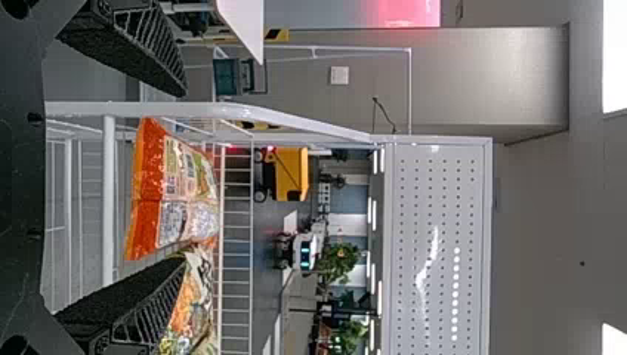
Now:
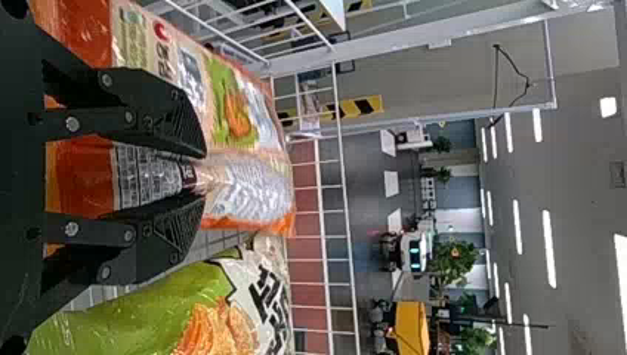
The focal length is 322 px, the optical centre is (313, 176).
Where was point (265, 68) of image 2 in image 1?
[210, 137]
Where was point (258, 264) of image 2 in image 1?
[200, 255]
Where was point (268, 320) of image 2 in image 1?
[205, 285]
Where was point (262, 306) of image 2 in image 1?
[202, 277]
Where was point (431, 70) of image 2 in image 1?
[330, 101]
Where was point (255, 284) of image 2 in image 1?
[199, 266]
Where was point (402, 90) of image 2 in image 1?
[306, 114]
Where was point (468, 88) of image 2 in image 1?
[356, 121]
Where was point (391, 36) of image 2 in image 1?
[286, 135]
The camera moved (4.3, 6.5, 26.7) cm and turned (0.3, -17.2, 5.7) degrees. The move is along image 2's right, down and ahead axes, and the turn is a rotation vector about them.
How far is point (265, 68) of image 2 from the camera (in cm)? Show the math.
Match in image 1: (210, 137)
Lens distortion: small
With the camera's turn undone = (210, 137) rotated by (-0.3, 17.2, -5.7) degrees = (307, 146)
Parallax in y = 146 - 68 = 78 px
Pixels from centre = 146 - 176 = -30 px
Depth = (focal length · move down - pixels from centre · move ahead) / parallax = (322 · 6.5 - (-30) · 26.7) / 78 = (2093 - (-801)) / 78 = 2894 / 78 = 37.1 cm
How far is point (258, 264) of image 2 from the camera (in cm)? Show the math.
Match in image 1: (200, 255)
Lens distortion: small
With the camera's turn undone = (200, 255) rotated by (-0.3, 17.2, -5.7) degrees = (309, 258)
Parallax in x = 309 - 258 = 51 px
Pixels from centre = 309 - 313 = -4 px
Depth = (focal length · move right - pixels from centre · move ahead) / parallax = (322 · 4.3 - (-4) · 26.7) / 51 = (1384.6 - (-106.8)) / 51 = 1491.4 / 51 = 29.2 cm
